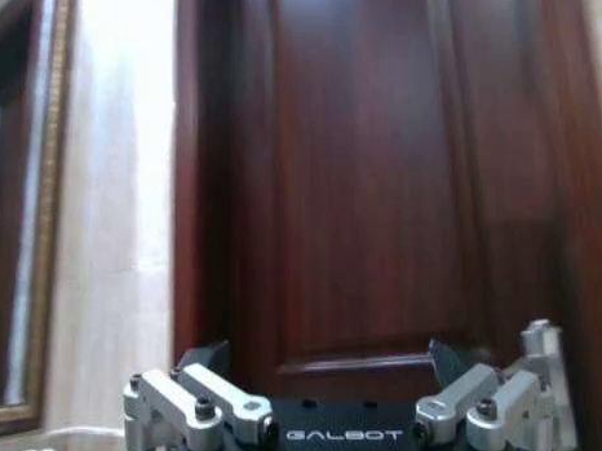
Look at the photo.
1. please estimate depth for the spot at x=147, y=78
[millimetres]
1059 mm
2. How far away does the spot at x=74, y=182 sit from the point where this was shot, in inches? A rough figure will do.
46 in
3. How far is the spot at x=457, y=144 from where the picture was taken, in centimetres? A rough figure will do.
70 cm
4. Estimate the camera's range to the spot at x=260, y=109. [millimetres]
951 mm
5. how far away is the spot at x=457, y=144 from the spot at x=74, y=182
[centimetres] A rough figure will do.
100 cm
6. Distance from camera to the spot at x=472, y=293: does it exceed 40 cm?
yep
